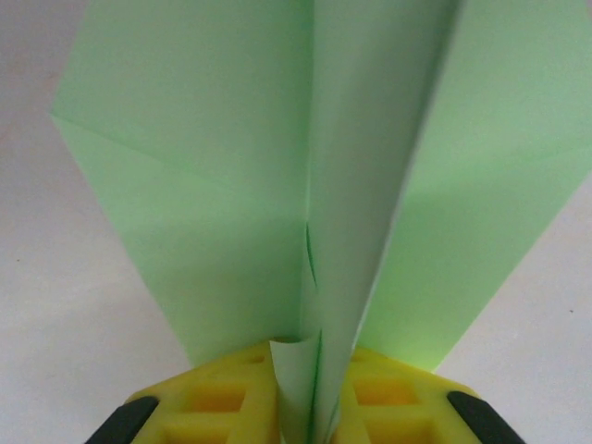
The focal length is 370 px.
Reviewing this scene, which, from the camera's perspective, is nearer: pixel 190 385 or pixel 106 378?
pixel 190 385

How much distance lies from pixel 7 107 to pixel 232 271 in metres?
0.062

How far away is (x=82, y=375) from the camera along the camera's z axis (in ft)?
0.320

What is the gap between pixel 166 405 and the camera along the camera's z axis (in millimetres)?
61

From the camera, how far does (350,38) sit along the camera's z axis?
7.7 cm

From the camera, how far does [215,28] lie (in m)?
0.078

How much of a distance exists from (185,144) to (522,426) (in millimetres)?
128

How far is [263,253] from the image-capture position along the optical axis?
0.297ft

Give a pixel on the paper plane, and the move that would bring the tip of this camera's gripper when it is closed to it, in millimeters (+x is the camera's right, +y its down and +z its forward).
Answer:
[231,186], offset (-17, -43, -6)

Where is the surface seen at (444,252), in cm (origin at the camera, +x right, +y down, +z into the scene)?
(3.8, 0.8, 9.3)

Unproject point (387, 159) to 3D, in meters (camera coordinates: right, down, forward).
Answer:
(0.021, -0.014, 0.083)

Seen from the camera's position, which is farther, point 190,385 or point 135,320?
point 135,320

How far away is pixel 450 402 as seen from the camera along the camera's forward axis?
0.199 ft

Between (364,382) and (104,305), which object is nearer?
(364,382)

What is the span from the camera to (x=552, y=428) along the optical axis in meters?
0.111

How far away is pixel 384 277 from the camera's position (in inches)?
3.66

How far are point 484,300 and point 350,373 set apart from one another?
0.161 ft

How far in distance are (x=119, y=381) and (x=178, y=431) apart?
0.165 ft
